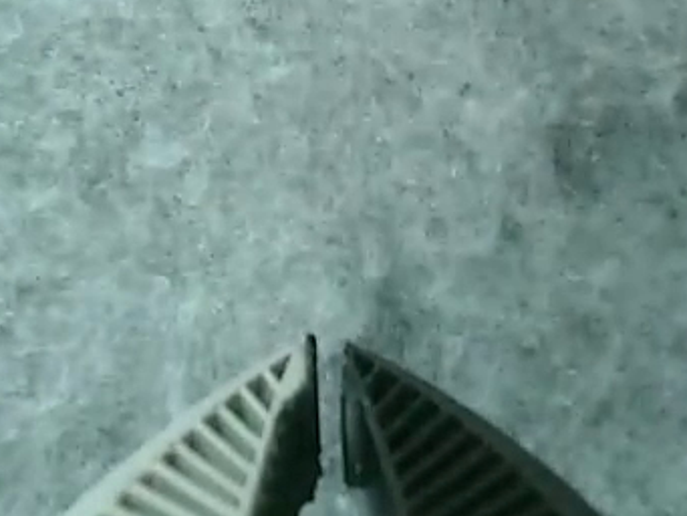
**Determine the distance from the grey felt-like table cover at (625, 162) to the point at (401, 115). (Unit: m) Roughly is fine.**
approximately 0.04 m

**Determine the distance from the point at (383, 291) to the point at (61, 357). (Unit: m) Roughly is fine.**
approximately 0.06 m

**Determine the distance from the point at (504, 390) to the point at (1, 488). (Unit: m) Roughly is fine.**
approximately 0.08 m

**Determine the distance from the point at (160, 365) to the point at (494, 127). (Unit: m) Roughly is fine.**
approximately 0.07 m

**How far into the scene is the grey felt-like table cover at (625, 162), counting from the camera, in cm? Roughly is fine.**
approximately 16 cm

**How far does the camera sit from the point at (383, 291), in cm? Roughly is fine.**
approximately 16 cm

